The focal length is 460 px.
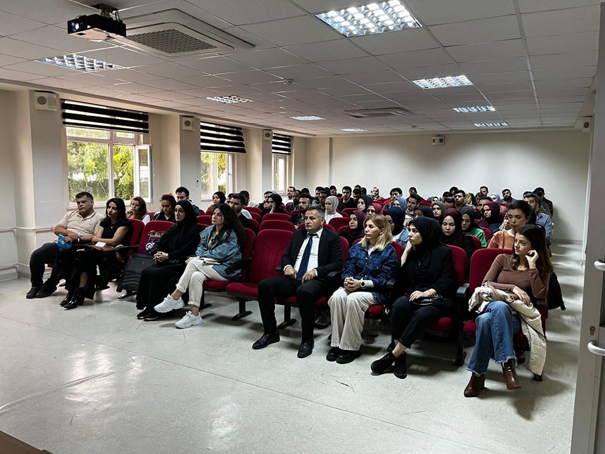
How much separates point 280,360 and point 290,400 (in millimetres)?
677

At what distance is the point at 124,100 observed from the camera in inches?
298

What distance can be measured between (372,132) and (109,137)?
687cm

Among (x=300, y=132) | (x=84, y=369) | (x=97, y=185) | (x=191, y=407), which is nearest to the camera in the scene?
(x=191, y=407)

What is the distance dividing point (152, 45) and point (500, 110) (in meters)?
6.34

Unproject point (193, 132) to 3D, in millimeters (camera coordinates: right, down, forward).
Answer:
(-2253, -1954, 9414)

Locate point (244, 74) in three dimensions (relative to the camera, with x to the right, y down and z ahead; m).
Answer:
(-0.70, -1.82, 5.47)

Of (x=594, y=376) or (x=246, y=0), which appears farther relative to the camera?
(x=246, y=0)

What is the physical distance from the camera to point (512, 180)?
11.9 metres

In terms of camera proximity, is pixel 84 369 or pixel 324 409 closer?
pixel 324 409

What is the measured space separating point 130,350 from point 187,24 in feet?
8.71

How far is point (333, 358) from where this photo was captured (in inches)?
143

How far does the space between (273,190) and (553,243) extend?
7.28 meters

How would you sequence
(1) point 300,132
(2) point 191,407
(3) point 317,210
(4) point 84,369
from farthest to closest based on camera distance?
1. (1) point 300,132
2. (3) point 317,210
3. (4) point 84,369
4. (2) point 191,407

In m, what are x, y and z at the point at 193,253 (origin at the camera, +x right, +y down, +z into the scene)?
(-1.17, 0.28, 4.89)

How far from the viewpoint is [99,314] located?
4.78 metres

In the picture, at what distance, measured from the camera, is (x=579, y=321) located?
4734 millimetres

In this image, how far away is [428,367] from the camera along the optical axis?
3492mm

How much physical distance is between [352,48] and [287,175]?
32.3 ft

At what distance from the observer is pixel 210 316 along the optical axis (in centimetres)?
475

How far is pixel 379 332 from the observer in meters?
4.29

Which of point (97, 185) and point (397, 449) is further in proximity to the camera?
point (97, 185)

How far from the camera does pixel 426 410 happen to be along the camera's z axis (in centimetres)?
285
